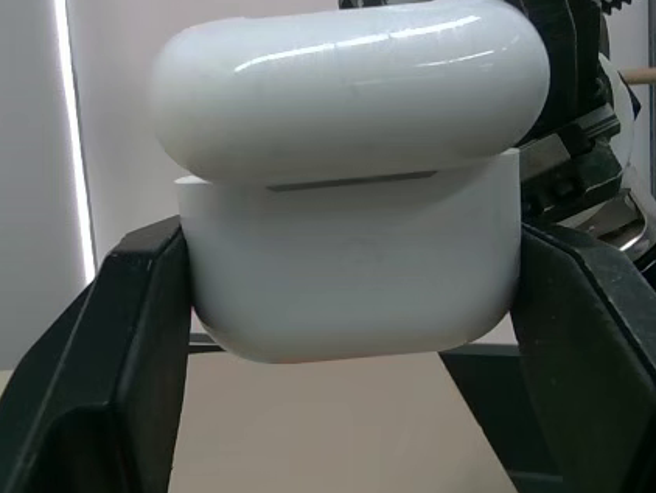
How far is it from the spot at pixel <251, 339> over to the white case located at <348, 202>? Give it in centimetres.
2.5 cm
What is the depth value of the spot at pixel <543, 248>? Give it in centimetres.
8.7 cm
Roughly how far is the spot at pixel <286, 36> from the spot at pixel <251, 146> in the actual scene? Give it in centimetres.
1.4 cm
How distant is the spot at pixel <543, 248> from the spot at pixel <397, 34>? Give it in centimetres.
3.7 cm
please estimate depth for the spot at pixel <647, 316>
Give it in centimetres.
6.9 cm
